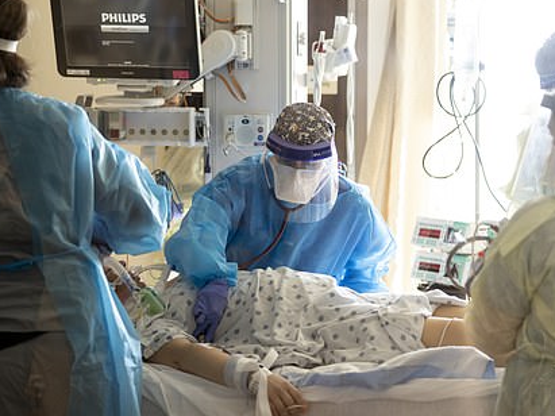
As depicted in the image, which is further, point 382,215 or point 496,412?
point 382,215

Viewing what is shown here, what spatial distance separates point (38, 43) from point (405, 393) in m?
0.97

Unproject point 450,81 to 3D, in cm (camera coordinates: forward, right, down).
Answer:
(184, 33, -24)

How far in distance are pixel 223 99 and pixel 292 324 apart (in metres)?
0.82

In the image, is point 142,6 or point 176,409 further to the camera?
point 142,6

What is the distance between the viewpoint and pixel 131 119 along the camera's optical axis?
229 cm

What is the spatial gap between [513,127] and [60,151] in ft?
2.62

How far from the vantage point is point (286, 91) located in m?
2.74

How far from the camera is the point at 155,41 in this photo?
2.37 meters

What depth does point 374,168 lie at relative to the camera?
2888mm

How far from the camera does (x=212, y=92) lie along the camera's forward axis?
2739mm

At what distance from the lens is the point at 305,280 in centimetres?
225

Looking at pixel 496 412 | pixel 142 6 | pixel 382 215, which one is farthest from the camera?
pixel 382 215

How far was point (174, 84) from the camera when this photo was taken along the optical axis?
8.16 ft

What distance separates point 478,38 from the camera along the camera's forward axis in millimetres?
1633

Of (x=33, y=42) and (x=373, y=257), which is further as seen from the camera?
(x=373, y=257)

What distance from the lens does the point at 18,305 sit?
174cm

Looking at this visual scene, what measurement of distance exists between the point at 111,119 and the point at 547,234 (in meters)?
1.07

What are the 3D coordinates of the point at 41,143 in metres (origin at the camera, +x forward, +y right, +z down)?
(1.76, -0.42, -0.11)

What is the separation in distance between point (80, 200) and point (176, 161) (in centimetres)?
77

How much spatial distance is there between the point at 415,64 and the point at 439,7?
33 cm

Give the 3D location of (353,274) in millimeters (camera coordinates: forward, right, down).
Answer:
(2492, 193, 171)

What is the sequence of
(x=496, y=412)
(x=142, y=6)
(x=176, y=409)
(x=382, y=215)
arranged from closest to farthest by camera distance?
(x=496, y=412)
(x=176, y=409)
(x=142, y=6)
(x=382, y=215)
